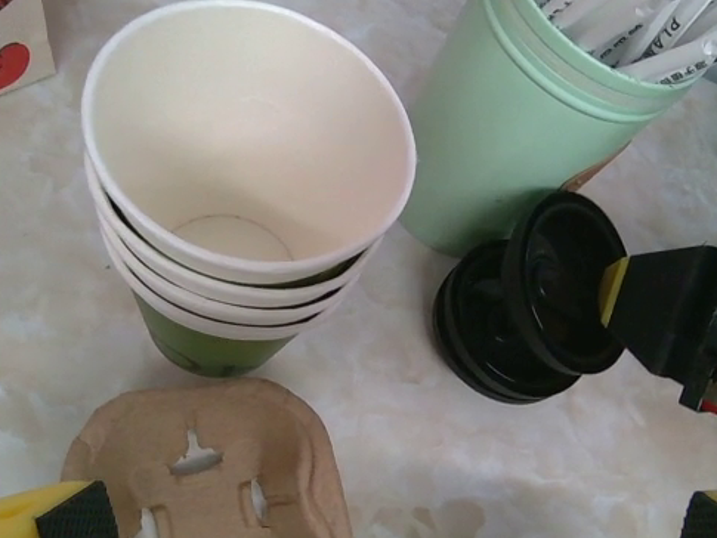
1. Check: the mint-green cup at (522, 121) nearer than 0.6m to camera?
Yes.
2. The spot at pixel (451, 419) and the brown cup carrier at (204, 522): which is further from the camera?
The spot at pixel (451, 419).
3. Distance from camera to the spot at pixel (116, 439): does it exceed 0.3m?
No.
